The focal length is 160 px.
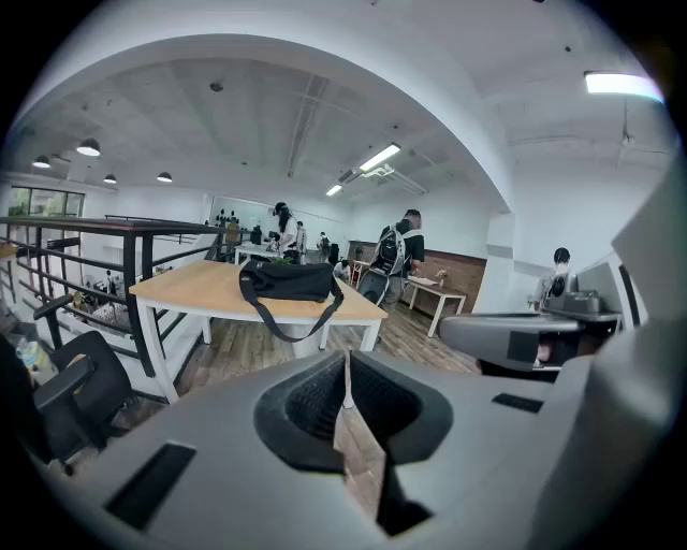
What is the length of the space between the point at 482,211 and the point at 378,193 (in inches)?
134.88

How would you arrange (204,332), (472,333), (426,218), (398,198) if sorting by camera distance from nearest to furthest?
1. (472,333)
2. (204,332)
3. (426,218)
4. (398,198)

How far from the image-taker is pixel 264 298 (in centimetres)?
67.8

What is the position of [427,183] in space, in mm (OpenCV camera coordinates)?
(2006, -2174, 3332)

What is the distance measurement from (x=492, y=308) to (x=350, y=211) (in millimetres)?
5937

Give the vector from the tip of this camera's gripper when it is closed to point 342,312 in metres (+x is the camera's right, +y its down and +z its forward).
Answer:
(-0.013, 0.125, 0.629)

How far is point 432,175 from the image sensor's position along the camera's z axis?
3.178m

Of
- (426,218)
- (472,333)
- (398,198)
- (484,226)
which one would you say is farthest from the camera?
(398,198)

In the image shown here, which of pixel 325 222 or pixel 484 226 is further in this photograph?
pixel 325 222

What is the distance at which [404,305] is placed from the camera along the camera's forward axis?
3.706m

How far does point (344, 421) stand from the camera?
32.12 inches

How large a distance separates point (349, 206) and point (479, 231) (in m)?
5.119

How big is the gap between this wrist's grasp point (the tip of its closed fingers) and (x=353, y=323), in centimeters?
68.5

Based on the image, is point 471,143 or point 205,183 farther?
point 205,183

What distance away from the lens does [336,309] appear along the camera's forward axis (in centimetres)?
72.4

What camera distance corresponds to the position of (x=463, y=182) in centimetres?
256.0

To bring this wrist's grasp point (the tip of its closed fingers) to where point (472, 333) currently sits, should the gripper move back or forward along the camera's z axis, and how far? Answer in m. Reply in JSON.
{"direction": "back", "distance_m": 0.021}

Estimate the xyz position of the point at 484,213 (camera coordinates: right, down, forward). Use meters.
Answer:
(2.485, -1.071, 2.231)

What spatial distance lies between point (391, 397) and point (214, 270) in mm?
1205

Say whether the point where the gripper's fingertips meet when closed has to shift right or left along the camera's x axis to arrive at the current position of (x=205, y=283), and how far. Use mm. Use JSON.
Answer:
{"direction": "left", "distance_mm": 704}

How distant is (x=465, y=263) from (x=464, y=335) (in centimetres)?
329.1

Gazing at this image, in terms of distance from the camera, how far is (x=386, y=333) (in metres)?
2.232

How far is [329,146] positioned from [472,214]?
3606 mm

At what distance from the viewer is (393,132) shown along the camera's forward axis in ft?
7.610

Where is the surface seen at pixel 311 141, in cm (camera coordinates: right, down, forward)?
(-79.4, -328.0, 330.8)

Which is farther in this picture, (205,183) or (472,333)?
(205,183)

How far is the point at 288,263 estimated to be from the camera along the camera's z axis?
3.408 ft
